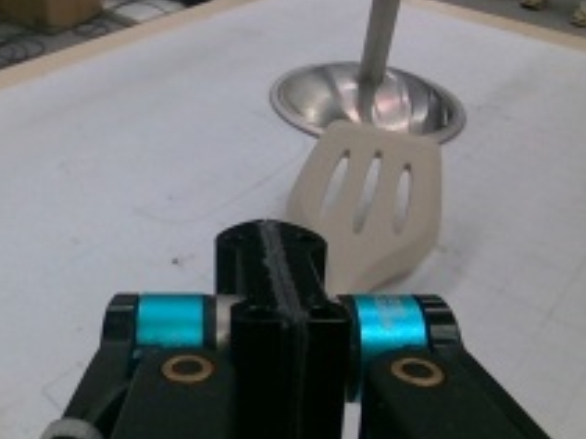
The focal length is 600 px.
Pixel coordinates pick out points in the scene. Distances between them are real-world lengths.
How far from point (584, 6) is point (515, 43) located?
261.6cm

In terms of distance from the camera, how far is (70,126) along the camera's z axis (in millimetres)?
415

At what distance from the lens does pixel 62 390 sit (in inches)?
9.40

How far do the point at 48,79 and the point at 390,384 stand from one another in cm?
47.4

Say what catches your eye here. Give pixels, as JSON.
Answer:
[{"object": "spatula", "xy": [367, 198]}]

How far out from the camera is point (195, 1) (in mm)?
2480

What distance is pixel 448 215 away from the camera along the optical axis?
375 millimetres

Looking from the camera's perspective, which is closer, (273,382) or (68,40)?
(273,382)

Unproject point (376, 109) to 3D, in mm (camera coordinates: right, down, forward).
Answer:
(61, -82, 472)

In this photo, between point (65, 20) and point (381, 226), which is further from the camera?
point (65, 20)

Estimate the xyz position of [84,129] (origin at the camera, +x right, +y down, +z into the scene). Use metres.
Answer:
(-0.148, -0.064, 0.414)

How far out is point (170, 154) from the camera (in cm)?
39.9

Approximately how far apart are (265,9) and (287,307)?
623 millimetres

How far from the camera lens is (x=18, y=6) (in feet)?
7.279

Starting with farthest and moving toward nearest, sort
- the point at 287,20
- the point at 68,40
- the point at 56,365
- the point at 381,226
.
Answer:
the point at 68,40, the point at 287,20, the point at 381,226, the point at 56,365

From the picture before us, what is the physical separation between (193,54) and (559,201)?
0.321 meters

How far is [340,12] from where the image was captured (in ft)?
2.193

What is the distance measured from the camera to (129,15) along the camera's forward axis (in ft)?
7.658
